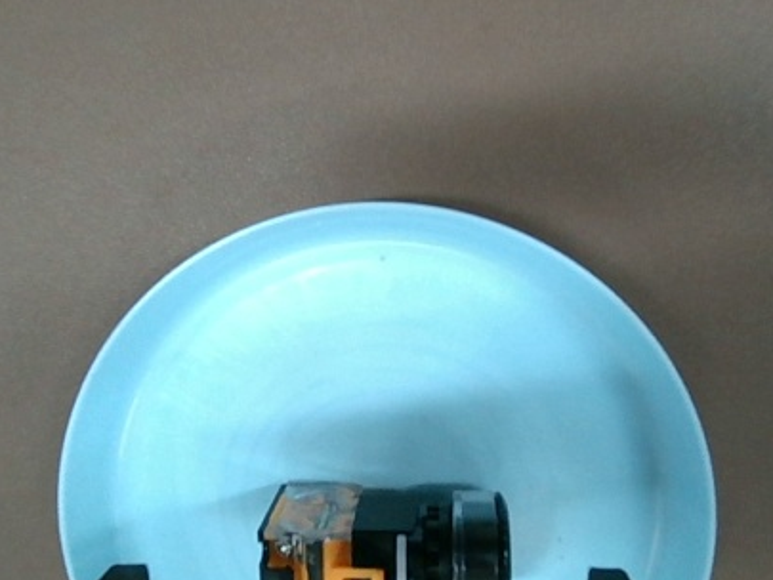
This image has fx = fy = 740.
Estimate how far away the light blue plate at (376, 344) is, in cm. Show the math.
Physical span ≈ 18.3 cm
Edge pixels: (60, 490), (712, 490)
Span in the image = 712 - 60 = 652 px
Depth = focal length · physical span / span in the image = 740 · 18.3 / 652 = 20.8 cm
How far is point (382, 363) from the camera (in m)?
0.211
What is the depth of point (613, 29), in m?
0.197
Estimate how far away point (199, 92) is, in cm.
20.6
